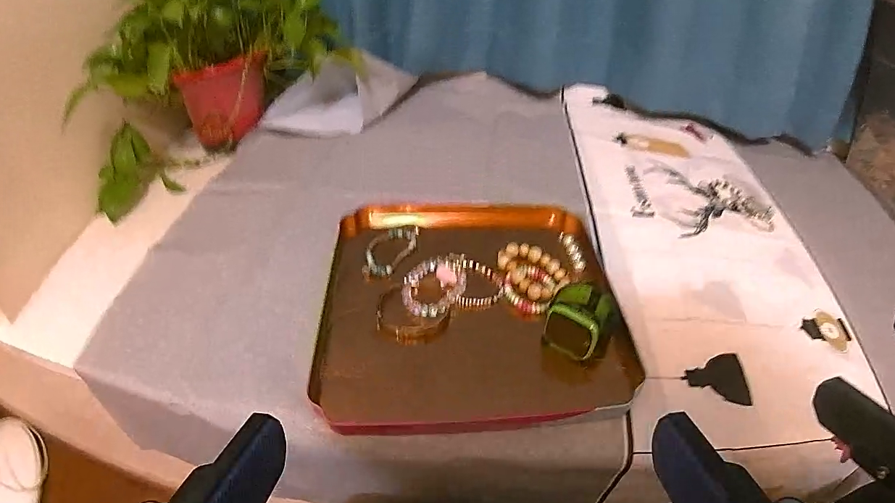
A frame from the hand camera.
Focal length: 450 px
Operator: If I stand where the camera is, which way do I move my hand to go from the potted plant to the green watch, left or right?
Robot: Right.
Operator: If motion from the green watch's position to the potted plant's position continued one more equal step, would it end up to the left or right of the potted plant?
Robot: Left.
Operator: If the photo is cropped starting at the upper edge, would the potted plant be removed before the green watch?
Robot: Yes.
